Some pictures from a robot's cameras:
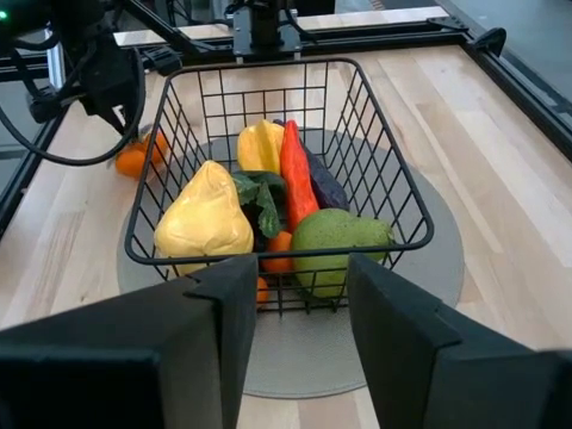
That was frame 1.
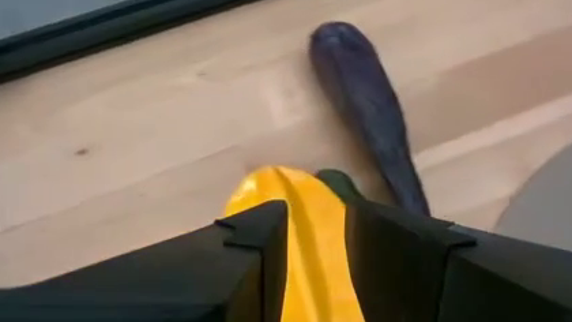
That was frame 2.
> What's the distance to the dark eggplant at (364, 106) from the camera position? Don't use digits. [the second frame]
twenty-five centimetres
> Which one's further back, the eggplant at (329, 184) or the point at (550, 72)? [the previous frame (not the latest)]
the point at (550, 72)
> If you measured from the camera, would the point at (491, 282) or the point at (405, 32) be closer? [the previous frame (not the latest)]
the point at (491, 282)
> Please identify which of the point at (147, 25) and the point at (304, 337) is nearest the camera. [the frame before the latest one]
the point at (304, 337)
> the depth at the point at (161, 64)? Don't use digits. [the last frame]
twenty-nine centimetres
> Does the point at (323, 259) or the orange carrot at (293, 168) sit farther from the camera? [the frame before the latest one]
the orange carrot at (293, 168)
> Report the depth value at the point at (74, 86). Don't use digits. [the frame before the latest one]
forty-one centimetres
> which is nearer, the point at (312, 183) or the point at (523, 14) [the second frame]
the point at (312, 183)
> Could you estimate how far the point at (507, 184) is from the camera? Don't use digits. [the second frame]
twenty-seven centimetres
